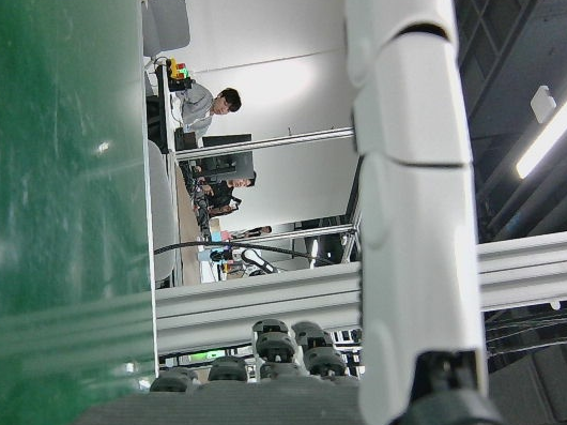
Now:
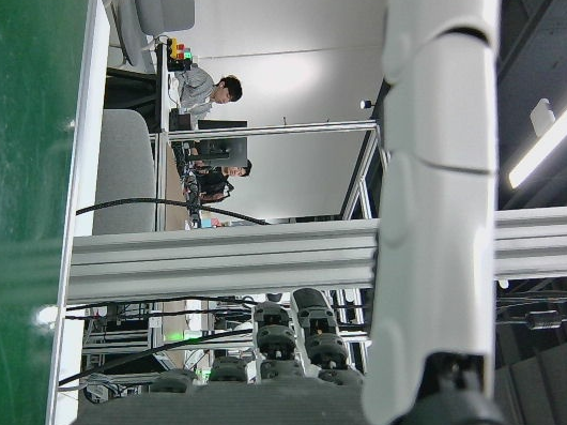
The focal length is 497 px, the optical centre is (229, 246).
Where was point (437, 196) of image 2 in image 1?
moved
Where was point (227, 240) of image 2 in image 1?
[283, 284]
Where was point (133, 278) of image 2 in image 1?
[196, 329]
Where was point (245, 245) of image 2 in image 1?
[301, 288]
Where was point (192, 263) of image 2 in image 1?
[251, 310]
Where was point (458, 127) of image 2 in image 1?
moved
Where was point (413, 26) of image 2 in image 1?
moved
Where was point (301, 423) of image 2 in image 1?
on the gripper
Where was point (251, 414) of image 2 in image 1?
on the gripper
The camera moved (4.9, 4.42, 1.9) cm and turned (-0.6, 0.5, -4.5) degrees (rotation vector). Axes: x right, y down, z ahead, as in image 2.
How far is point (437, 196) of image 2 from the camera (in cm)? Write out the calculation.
In image 1: it moved, so can't triangulate
Estimated depth ~ 6.6 cm
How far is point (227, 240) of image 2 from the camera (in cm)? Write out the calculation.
In image 1: (283, 284)
Lens distortion: small
Without the rotation = (283, 284) rotated by (0.6, -0.5, 4.5) degrees = (276, 283)
Parallax in x = 276 - 227 = 49 px
Pixels from centre = 276 - 229 = 47 px
Depth = (focal length * move right - pixels from centre * move ahead) / parallax = (497 * 4.9 - 47 * 1.9) / 49 = (2435.3 - 89.3) / 49 = 2346 / 49 = 47.9 cm
